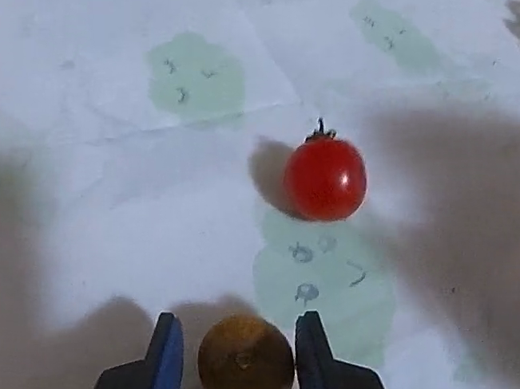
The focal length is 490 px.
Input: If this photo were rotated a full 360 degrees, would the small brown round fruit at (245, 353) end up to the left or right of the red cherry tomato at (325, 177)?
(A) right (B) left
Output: (B)
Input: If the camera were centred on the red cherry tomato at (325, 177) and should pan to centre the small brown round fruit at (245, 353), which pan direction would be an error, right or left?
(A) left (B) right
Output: (B)
